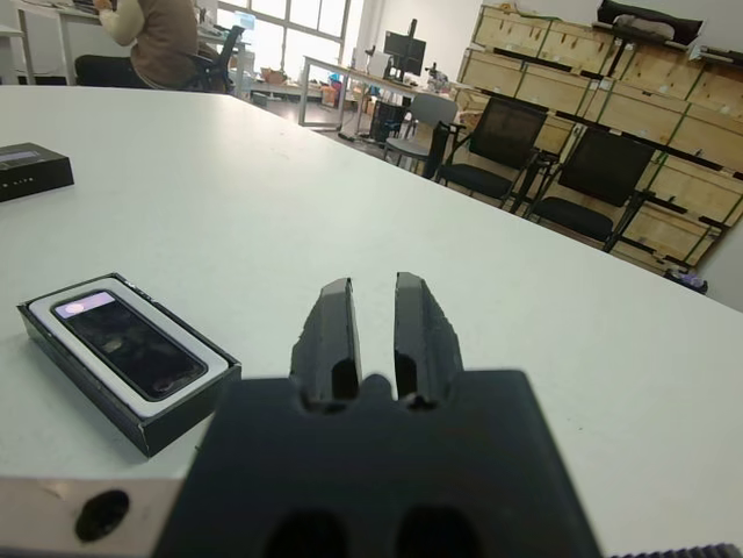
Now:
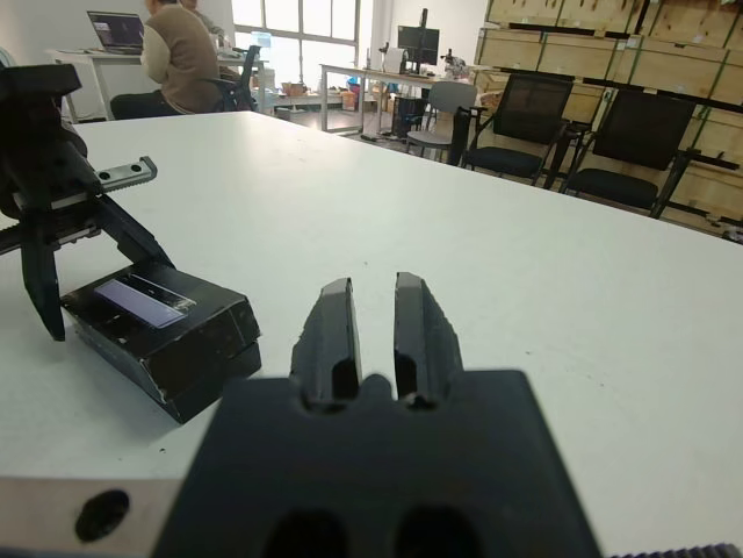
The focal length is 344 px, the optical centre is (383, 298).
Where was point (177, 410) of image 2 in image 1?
[145, 442]
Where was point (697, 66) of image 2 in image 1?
[660, 114]
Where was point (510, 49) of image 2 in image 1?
[492, 73]
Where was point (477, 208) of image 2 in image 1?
[462, 231]
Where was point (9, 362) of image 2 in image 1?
out of view
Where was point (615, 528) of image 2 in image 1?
out of view
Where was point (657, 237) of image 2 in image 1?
[625, 278]
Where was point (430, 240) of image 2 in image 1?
[418, 260]
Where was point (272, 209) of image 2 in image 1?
[254, 208]
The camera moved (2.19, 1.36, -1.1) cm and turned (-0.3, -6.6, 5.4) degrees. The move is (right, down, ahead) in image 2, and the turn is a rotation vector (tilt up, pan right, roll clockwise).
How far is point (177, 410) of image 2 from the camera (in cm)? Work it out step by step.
Same point in image 1: (145, 442)
Lens distortion: small
Without the rotation = (145, 442) rotated by (0.3, 6.6, -5.4) degrees = (213, 449)
Parallax in y = 449 - 410 = 39 px
Pixels from centre = 449 - 298 = 151 px
Depth = (focal length * move down - pixels from centre * move ahead) / parallax = (344 * 1.36 - 151 * (-1.1)) / 39 = (467.84 - (-166.1)) / 39 = 633.94 / 39 = 16.3 cm
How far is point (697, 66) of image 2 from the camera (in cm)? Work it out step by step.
Same point in image 1: (660, 114)
Lens distortion: too large to triangulate
Depth ~ 180.4 cm
